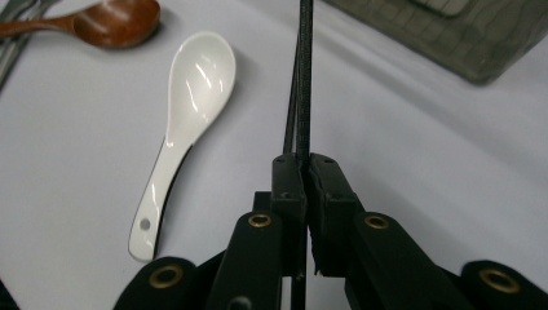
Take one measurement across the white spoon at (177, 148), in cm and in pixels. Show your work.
Physical span ≈ 13.4 cm
Endpoints: (141, 259), (216, 34)
Span in the image = √((216 − 141)² + (259 − 34)²) = 237 px
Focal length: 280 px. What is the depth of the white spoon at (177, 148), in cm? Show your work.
Depth = focal length × physical span / span in the image = 280 × 13.4 / 237 = 15.8 cm
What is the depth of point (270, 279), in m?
0.051
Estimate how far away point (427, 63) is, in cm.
16.6
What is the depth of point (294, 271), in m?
0.075
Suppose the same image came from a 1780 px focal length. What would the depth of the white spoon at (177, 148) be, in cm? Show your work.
Depth = focal length × physical span / span in the image = 1780 × 13.4 / 237 = 100.6 cm
